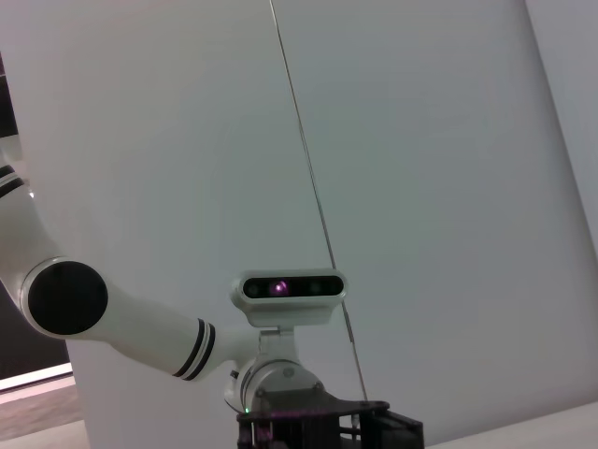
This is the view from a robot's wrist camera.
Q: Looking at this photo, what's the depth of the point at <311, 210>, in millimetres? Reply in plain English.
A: 809 millimeters.
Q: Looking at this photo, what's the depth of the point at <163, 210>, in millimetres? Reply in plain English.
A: 786 millimeters.
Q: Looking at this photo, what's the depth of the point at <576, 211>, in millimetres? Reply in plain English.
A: 853 millimeters.
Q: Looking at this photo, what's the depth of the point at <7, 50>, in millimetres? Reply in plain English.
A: 782 millimeters.
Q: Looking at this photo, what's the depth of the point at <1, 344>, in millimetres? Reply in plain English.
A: 3169 millimeters.
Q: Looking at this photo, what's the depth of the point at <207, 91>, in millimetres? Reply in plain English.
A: 807 millimeters.
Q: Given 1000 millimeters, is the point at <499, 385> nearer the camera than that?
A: Yes
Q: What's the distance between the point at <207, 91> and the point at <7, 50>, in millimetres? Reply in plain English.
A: I get 274 millimeters.
